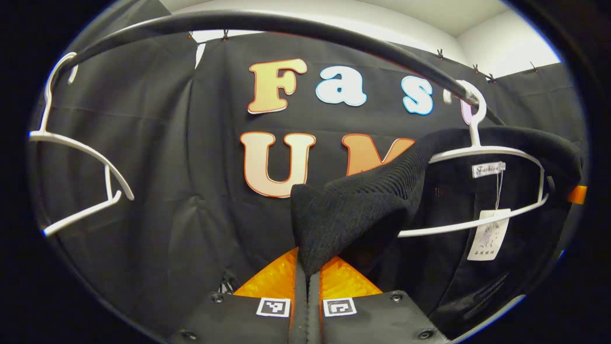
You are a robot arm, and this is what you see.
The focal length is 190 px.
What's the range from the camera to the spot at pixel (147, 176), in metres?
0.541 m.
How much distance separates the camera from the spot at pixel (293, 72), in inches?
31.9 in.
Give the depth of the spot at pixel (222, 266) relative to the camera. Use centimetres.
83.2 cm.
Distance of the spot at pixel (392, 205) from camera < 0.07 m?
No.
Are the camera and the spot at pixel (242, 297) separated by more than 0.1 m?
No.
